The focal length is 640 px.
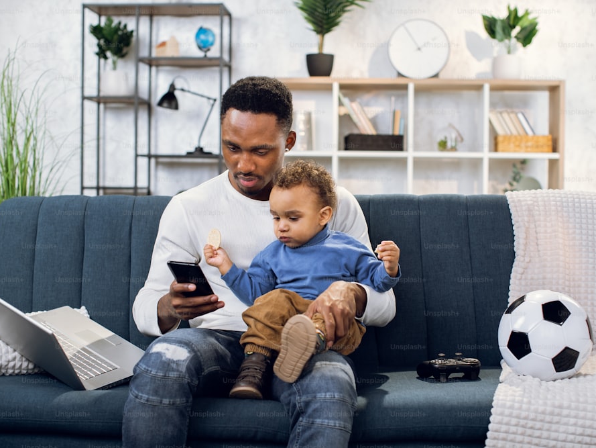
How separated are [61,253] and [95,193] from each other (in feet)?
7.27

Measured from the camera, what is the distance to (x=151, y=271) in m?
1.76

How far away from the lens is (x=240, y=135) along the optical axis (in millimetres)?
1742

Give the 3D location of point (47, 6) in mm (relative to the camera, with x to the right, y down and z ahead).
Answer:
(-1571, -1365, 4044)

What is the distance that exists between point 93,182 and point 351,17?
1.94 m

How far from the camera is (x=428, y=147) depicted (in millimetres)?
4004

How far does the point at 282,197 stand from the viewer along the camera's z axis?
5.35ft

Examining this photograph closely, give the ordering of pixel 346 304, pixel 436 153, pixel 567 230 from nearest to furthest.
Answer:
1. pixel 346 304
2. pixel 567 230
3. pixel 436 153

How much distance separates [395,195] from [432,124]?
6.76 ft

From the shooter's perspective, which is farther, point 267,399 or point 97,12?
point 97,12

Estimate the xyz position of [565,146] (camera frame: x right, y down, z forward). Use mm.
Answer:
(1686, -490, 4006)

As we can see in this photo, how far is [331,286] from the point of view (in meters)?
1.53

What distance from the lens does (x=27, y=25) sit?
4.06 meters

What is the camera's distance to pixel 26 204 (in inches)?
81.6

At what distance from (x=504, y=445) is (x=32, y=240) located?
4.91 feet

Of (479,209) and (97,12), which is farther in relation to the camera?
(97,12)

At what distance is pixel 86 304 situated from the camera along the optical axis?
6.45ft

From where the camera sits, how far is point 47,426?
1511 millimetres

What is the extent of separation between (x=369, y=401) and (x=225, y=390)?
36cm

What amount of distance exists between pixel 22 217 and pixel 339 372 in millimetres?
1213

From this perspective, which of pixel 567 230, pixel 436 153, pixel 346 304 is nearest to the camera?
pixel 346 304

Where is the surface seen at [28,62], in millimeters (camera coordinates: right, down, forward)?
(-1698, -1014, 4058)

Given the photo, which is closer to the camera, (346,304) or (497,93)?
(346,304)
